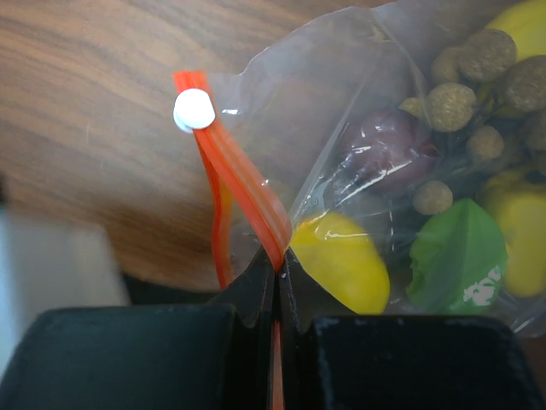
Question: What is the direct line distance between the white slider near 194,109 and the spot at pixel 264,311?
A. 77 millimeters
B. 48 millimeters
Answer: A

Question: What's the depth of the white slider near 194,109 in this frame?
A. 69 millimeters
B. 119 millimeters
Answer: B

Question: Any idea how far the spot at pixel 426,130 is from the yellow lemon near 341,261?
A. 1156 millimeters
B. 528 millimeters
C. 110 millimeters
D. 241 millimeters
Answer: C

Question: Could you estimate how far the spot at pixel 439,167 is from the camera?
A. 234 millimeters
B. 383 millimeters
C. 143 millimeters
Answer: A

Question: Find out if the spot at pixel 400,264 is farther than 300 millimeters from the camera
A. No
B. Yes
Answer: A

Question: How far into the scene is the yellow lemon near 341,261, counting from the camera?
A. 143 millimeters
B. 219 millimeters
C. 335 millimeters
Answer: B

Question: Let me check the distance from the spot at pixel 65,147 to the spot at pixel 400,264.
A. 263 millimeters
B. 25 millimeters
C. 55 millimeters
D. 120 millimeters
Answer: A

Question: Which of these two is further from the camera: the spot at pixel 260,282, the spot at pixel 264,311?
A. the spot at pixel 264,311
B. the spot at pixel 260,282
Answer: B

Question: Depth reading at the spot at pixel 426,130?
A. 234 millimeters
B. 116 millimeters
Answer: A

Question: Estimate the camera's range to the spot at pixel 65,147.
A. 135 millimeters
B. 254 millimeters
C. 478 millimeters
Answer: B

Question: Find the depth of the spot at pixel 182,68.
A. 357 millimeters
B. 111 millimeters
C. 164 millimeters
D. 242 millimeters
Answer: D

